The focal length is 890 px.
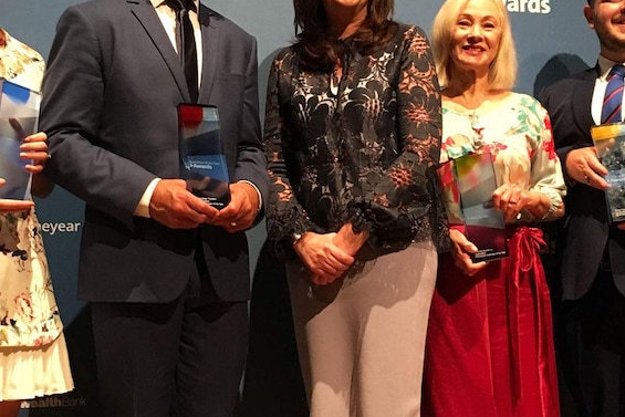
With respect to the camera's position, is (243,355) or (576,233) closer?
(243,355)

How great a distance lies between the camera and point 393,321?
2.44 meters

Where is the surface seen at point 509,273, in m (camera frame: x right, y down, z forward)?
(0.60, 0.20, 2.77)

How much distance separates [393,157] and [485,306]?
585mm

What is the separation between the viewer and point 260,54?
319 centimetres

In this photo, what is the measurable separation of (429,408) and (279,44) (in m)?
1.37

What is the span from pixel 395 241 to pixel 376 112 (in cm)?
37

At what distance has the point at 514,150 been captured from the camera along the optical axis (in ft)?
9.13

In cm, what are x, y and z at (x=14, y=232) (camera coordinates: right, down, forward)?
(-76, 6, 228)

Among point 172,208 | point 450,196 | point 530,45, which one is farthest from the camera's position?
point 530,45

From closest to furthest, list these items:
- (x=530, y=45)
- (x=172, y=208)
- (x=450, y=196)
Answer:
(x=172, y=208) → (x=450, y=196) → (x=530, y=45)

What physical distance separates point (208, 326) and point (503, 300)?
0.94m

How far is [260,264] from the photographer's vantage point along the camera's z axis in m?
3.17

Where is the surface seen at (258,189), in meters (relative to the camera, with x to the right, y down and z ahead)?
(-0.15, -0.05, 2.39)

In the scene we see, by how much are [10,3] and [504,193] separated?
176 centimetres

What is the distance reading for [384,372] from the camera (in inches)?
95.4

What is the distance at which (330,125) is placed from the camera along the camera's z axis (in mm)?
2482

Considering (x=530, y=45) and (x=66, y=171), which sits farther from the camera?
(x=530, y=45)

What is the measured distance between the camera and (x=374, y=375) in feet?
7.95

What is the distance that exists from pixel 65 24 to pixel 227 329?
2.97ft

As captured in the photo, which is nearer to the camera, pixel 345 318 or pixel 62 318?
pixel 345 318

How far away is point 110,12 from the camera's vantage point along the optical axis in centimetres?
234

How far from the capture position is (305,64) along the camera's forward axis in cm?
257
